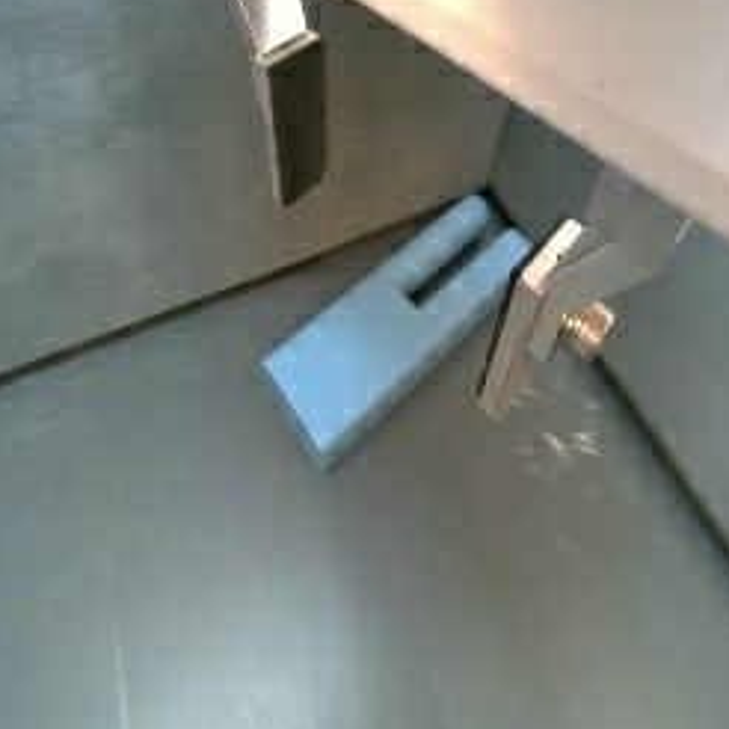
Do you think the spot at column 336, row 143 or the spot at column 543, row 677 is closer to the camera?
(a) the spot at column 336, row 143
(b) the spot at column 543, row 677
b
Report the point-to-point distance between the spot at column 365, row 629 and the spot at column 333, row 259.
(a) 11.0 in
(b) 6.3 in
b
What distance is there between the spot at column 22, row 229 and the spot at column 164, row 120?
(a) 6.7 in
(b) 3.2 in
b
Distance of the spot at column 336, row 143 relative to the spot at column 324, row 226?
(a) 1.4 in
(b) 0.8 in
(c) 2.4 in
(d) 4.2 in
a
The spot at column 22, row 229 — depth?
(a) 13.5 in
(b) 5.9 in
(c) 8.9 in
c
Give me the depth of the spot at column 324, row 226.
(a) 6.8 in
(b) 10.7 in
b
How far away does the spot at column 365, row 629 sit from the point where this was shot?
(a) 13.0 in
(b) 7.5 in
b
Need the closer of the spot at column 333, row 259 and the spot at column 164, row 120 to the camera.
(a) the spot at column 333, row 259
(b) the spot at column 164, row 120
b
